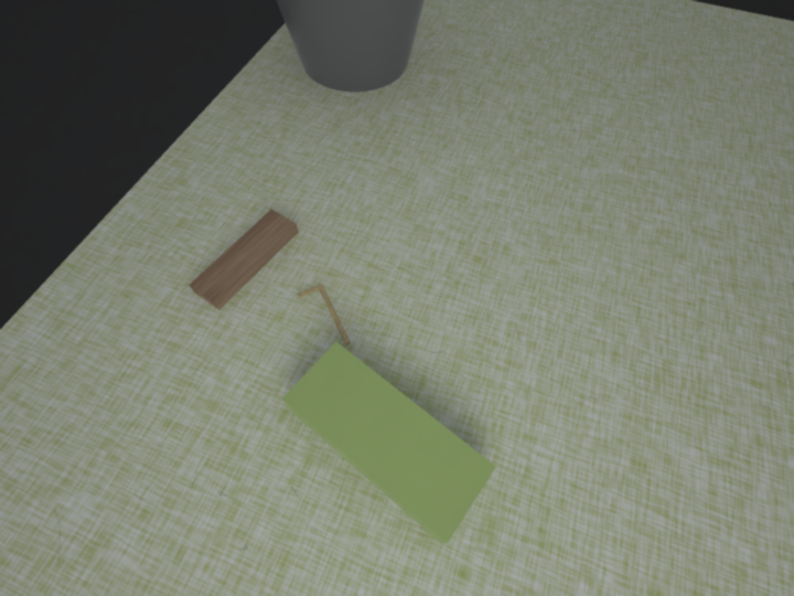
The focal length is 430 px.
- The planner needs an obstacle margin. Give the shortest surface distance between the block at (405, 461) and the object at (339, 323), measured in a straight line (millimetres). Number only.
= 8
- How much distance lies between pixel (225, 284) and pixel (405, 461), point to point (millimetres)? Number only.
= 141
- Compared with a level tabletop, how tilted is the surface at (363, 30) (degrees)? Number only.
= 79
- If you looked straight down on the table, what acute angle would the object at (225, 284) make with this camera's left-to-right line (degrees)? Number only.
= 56
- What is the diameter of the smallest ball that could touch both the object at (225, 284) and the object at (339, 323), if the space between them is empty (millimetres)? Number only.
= 30
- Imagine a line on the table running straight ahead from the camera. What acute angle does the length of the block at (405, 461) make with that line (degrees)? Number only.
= 54
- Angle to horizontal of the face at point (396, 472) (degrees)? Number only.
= 0
